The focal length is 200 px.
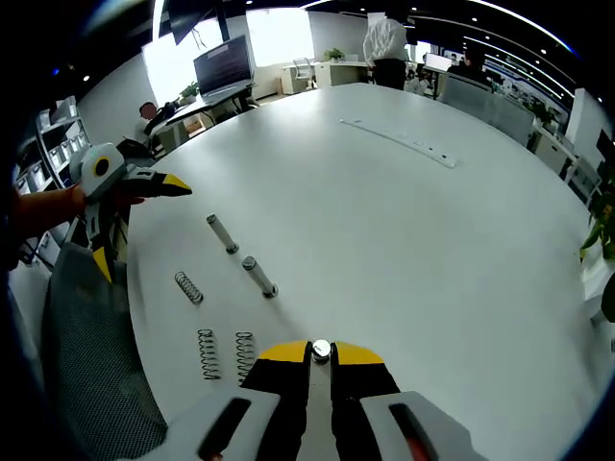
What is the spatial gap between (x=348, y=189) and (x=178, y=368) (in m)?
0.316

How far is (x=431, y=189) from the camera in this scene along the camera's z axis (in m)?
0.268

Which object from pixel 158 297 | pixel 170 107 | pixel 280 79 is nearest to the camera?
pixel 158 297

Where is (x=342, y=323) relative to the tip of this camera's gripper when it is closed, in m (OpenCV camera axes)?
(0.020, 0.009, 0.050)

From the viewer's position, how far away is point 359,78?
2.898 metres

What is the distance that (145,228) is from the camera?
29.7 centimetres

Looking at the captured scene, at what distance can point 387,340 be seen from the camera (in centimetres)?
16.0

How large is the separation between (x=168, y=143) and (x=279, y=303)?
7.755ft

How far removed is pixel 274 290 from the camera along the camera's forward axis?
196 millimetres

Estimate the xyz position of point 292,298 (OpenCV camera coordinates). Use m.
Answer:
(-0.024, 0.052, 0.195)

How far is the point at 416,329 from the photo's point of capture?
0.530 ft

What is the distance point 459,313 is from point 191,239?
1.151 feet

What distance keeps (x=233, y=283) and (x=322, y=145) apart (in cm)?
30.7

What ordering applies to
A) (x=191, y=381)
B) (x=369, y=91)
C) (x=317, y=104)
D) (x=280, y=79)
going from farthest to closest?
1. (x=280, y=79)
2. (x=369, y=91)
3. (x=317, y=104)
4. (x=191, y=381)

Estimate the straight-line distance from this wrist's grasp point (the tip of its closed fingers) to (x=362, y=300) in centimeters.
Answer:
7.3

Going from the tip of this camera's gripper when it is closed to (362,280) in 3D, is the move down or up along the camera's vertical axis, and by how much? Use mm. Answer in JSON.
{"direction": "up", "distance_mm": 26}

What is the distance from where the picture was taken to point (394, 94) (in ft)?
2.109

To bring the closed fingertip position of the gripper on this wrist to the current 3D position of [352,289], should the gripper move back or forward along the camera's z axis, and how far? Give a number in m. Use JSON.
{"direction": "forward", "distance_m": 0.069}

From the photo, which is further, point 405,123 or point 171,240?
point 405,123

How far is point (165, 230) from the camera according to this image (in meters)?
0.281

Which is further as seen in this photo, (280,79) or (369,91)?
(280,79)

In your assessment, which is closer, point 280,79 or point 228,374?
point 228,374

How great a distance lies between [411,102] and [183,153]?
0.824 meters

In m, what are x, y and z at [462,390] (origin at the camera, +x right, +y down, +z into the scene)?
(0.136, 0.135, 0.115)

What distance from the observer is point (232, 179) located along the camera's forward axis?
337 millimetres

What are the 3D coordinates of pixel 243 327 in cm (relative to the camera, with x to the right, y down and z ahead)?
(-7.2, 8.1, 18.1)

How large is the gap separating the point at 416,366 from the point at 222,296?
8.16 inches
